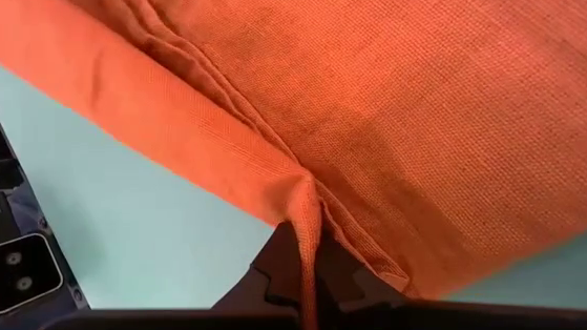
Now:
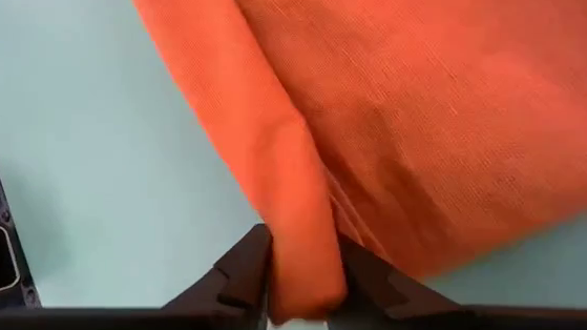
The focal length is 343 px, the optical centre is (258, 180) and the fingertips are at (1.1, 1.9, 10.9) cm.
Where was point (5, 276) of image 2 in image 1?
[51, 279]
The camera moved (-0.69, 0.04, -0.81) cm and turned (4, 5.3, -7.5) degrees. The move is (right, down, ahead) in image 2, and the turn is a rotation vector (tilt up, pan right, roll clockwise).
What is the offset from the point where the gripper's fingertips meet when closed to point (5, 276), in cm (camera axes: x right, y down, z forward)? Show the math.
In image 1: (51, 279)
Lens distortion: small
Without the rotation = (51, 279) rotated by (-4, -5.3, 7.5) degrees = (-14, 280)
Parallax in x = -14 - 5 = -19 px
Pixels from centre = -14 - 258 = -272 px
Depth = (focal length × move right - pixels from centre × move ahead) / parallax = (343 × (-0.69) - (-272) × (-0.81)) / (-19) = (-236.67 - 220.32) / (-19) = -456.99 / (-19) = 24.1 cm
Right of the camera ≈ -18.0 cm
Down from the camera ≈ 6.8 cm
From the fingertips = (right, down, depth) - fingertips = (-18.0, 6.8, 24.1) - (1.1, 1.9, 10.9) = (-19.1, 4.9, 13.2) cm
Between the fingers? no
